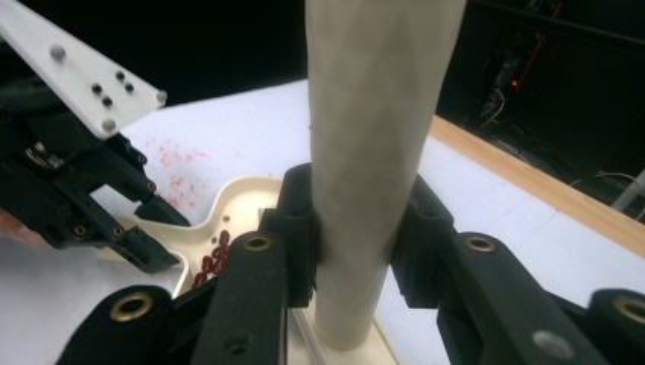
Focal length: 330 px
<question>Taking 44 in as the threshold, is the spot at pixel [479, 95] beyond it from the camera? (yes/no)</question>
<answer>yes</answer>
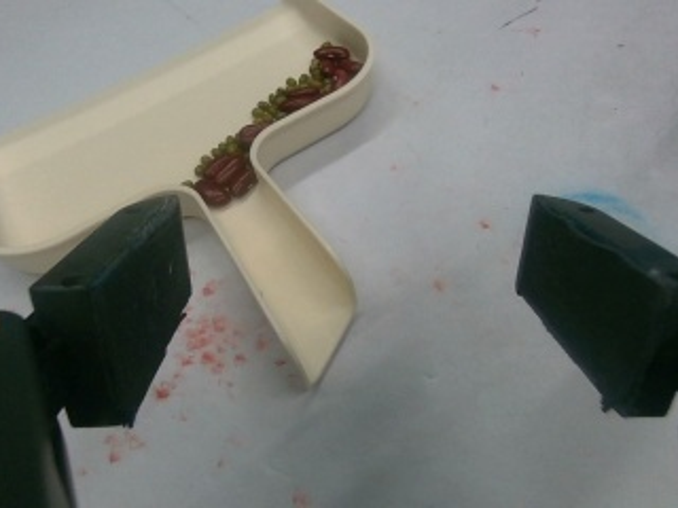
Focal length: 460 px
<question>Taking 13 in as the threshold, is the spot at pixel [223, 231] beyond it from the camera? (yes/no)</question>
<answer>no</answer>
